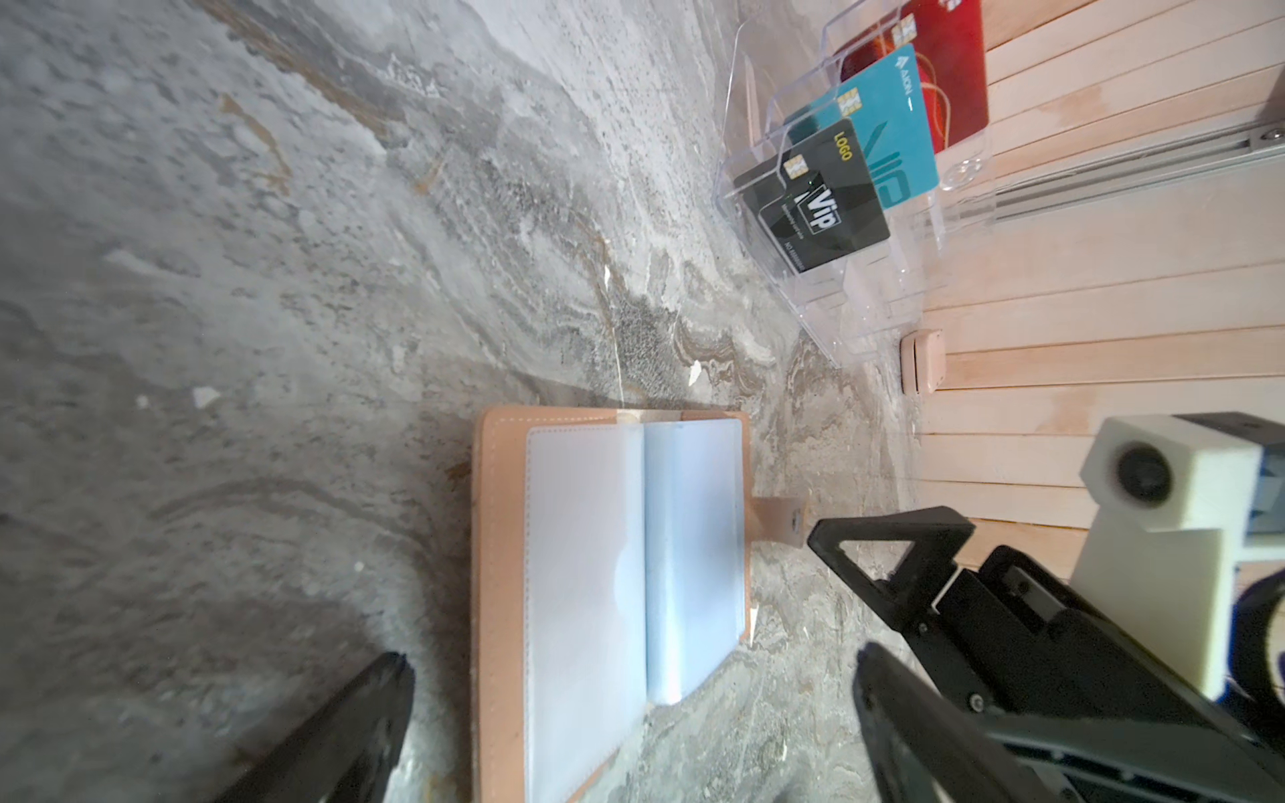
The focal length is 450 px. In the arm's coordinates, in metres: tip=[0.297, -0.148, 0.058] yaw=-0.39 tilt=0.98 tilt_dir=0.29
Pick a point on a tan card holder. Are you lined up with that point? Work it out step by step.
Tan card holder: at (584, 591)
Where the gripper would land, going straight down: (545, 631)
Error right in the picture ~ 0.015 m
Error up in the picture ~ 0.006 m
Picture right, in the arm's axes = (cos(yaw), sin(yaw)) = (cos(-0.39), sin(-0.39)) = (0.925, -0.380)
Picture up, in the arm's axes = (-sin(yaw), cos(yaw)) = (0.380, 0.925)
Move = error right * picture right + error up * picture up = 0.015 * (0.925, -0.380) + 0.006 * (0.380, 0.925) = (0.016, 0.000) m
Goal = tip + move = (0.297, -0.148) + (0.016, 0.000) = (0.313, -0.148) m
Distance to move = sqrt(0.016**2 + 0.000**2) = 0.016 m
Lined up (within 0.02 m)? 0.016 < 0.02, so yes
